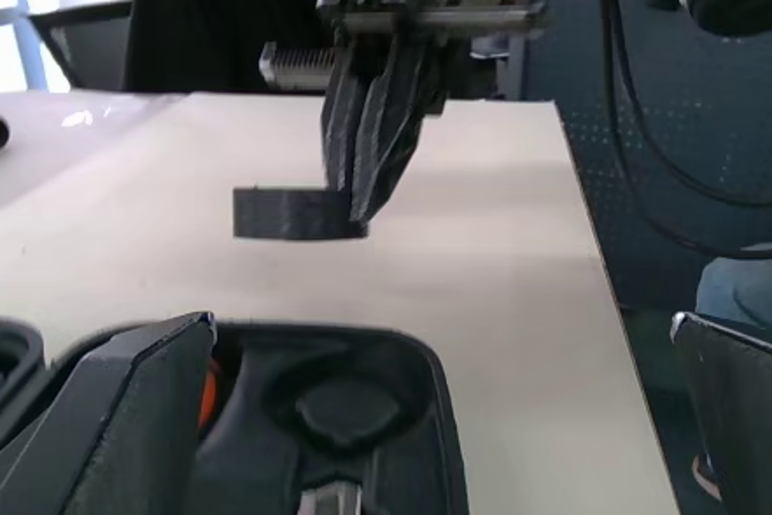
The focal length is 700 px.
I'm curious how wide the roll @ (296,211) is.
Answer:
1.9 cm.
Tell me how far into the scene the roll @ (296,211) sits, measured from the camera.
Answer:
25.8 cm.
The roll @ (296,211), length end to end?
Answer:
4.5 cm.
